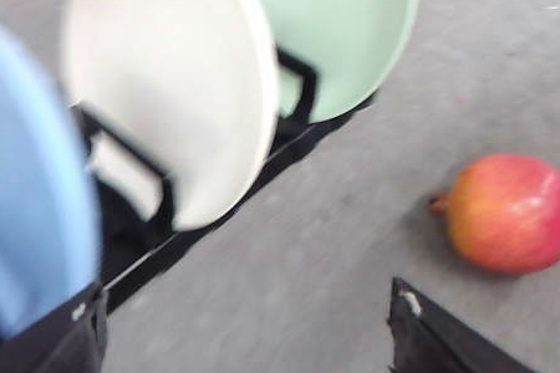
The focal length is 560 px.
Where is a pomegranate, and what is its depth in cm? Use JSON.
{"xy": [508, 207], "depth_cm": 35.3}
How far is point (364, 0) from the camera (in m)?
0.439
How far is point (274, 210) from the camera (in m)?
0.439
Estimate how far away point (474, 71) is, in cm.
54.4
